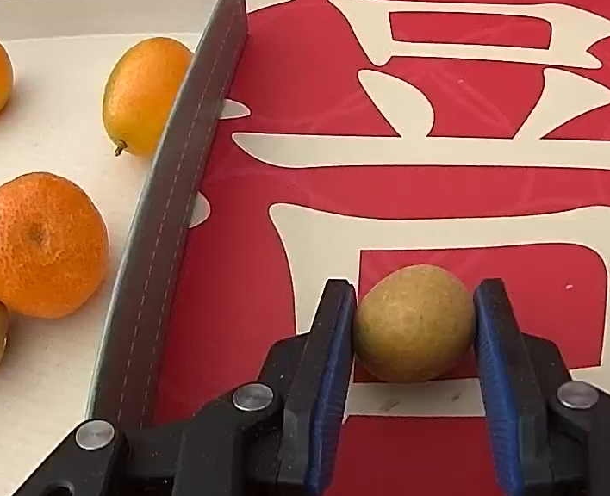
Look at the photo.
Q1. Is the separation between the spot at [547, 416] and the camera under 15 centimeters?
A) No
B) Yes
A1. B)

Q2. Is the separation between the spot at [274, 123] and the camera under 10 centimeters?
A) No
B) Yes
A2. A)

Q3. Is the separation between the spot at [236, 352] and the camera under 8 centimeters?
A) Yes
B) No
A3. B)

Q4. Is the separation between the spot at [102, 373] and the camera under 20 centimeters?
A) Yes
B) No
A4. A)

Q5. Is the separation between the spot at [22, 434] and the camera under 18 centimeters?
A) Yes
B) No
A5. A)

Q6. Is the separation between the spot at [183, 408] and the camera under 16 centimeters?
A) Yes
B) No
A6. A)

